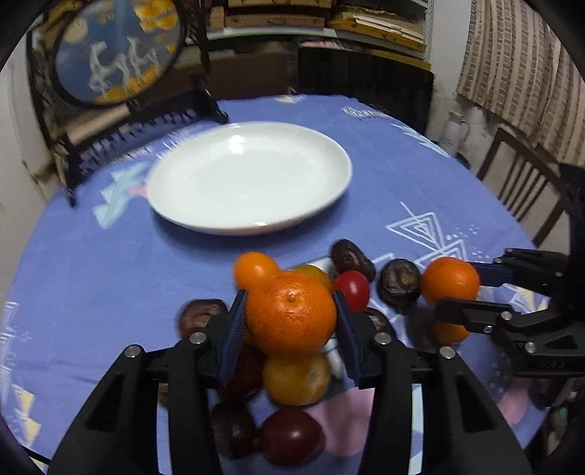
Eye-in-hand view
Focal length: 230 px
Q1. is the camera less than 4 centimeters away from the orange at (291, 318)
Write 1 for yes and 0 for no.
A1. 0

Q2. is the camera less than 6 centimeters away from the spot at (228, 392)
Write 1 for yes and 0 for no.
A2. 0

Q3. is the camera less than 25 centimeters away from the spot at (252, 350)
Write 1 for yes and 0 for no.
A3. 1

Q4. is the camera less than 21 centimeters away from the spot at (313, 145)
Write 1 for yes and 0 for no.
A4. 0

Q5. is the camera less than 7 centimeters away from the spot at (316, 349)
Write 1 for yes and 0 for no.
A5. 0

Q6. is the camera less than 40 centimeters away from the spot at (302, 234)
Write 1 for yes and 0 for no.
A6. 1

